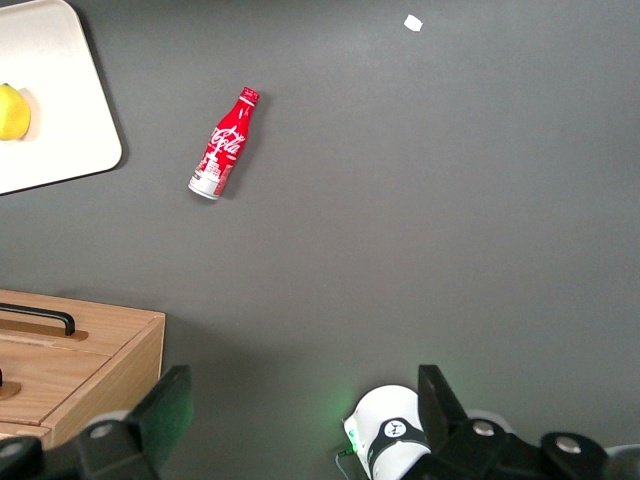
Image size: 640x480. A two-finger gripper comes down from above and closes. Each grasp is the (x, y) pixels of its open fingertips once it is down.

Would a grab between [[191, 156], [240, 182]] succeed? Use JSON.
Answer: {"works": true}

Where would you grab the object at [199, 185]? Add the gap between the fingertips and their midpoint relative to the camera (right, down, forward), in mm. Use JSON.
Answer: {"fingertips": [[208, 132], [248, 153]], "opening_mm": 72, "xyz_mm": [-157, -160, 631]}

